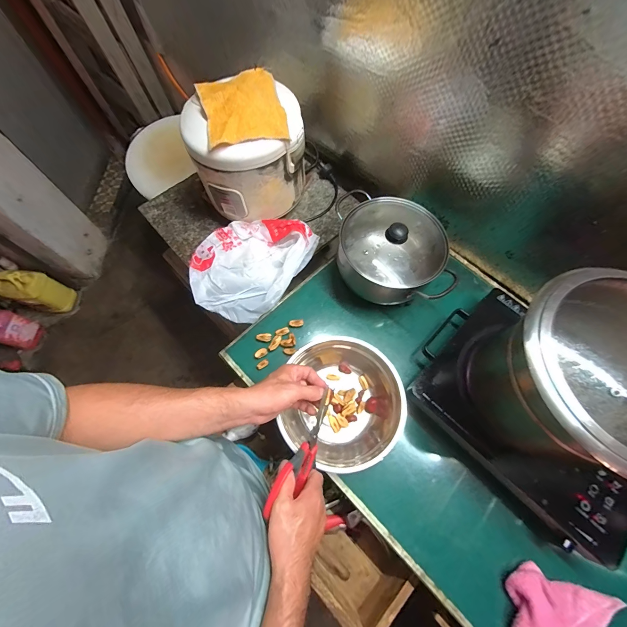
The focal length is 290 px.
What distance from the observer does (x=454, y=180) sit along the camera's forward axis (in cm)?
63.1

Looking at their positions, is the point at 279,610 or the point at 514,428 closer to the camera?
the point at 279,610

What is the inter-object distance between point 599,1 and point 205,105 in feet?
1.97

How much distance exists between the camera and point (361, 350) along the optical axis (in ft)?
1.86

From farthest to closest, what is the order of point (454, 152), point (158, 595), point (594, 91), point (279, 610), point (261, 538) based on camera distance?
point (454, 152)
point (594, 91)
point (261, 538)
point (279, 610)
point (158, 595)

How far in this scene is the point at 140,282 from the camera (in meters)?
1.68

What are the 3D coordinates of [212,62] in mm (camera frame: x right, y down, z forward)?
(-408, -1013, 1168)

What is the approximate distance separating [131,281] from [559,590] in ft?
6.60

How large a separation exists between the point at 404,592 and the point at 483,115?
0.87m

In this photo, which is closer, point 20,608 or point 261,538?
point 20,608

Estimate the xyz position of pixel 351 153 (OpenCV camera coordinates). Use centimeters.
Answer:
(10.7, -45.0, 81.5)

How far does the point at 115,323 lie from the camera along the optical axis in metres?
1.60

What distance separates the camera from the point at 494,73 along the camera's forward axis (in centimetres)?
45.8

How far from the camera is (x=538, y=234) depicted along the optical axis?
586mm

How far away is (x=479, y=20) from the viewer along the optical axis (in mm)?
429

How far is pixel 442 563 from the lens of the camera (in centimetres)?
50.3

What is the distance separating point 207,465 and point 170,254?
0.81m

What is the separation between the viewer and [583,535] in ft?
1.52

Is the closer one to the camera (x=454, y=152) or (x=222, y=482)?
(x=222, y=482)

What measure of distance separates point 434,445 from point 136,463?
1.692ft

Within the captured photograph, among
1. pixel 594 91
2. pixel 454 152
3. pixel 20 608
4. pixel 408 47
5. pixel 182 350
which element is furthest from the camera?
pixel 182 350

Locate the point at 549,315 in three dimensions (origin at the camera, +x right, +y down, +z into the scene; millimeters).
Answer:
(294, 3, 360)

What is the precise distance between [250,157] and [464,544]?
2.714 ft
